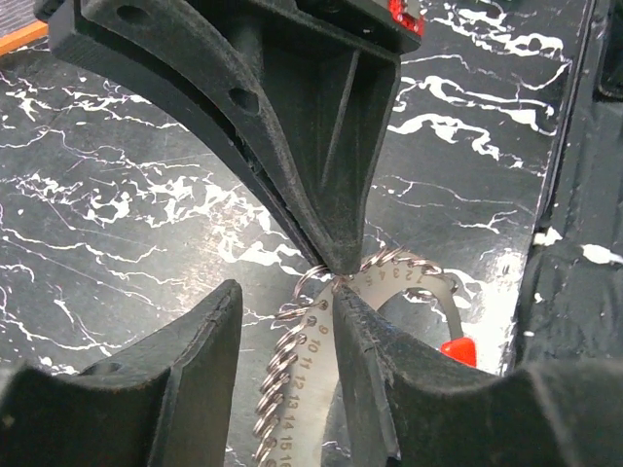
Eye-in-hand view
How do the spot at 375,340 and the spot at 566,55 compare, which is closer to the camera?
spot at 375,340
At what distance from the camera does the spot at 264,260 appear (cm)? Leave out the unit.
32.0
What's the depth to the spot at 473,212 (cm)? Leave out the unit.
31.4
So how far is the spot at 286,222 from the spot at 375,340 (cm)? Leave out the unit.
6.9
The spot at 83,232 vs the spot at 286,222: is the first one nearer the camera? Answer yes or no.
no
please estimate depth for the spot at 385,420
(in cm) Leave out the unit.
6.3
